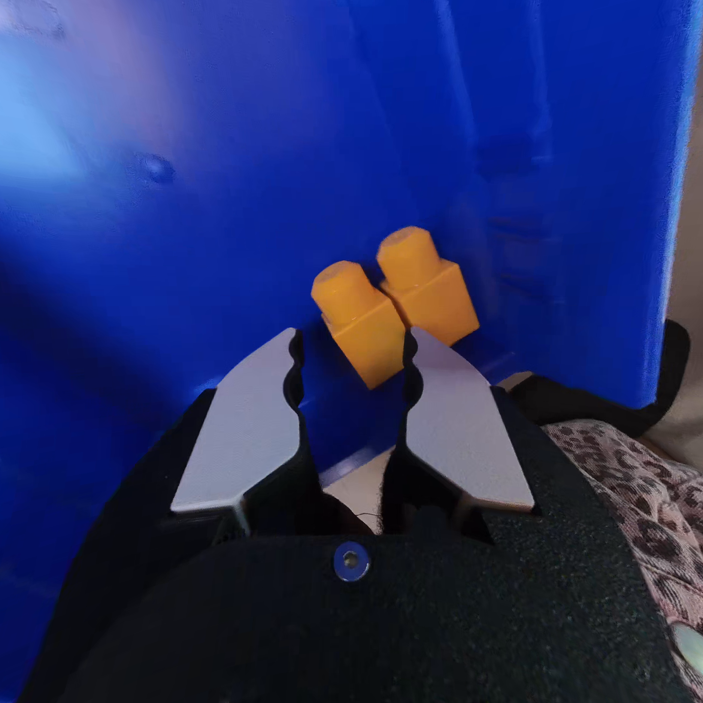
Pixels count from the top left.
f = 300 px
How far is the blue bin floor seen at (x=187, y=264) from me, looking through this camera? I need it in cm. Digits only. Answer: 13.4
Estimate the distance from the camera to the leopard-print sleeve seen at (x=634, y=517). I need it in cm. Digits only. Answer: 18.8
How far does the camera sit from the spot at (x=639, y=460)? I need it in cm. Digits only. Answer: 22.0
Which is nearer in depth, the spot at (x=541, y=367) or the spot at (x=672, y=57)? Answer: spot at (x=672, y=57)
How far is the blue bin floor seen at (x=187, y=264) from the leopard-print sleeve seen at (x=634, y=517)? I need it in cm. Digits only. Answer: 29.2
